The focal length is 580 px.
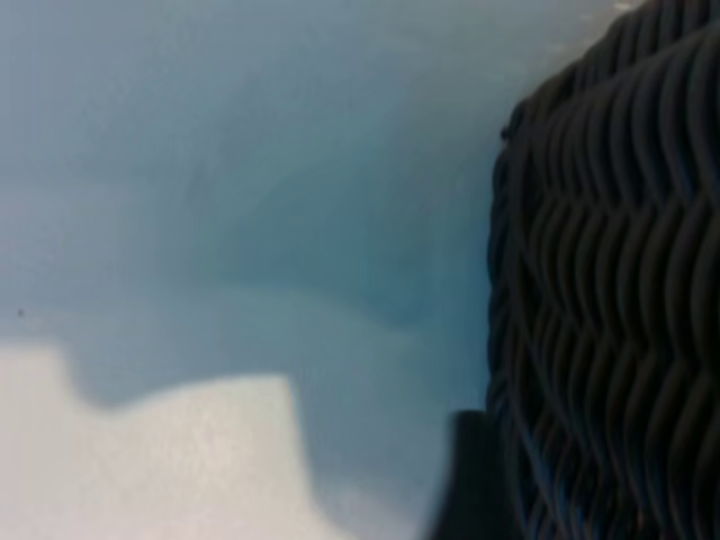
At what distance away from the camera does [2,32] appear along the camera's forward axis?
0.275 ft

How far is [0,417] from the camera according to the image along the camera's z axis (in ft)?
0.306

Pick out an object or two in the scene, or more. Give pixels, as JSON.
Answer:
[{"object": "wicker", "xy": [608, 282]}]

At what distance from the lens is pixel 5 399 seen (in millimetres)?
93
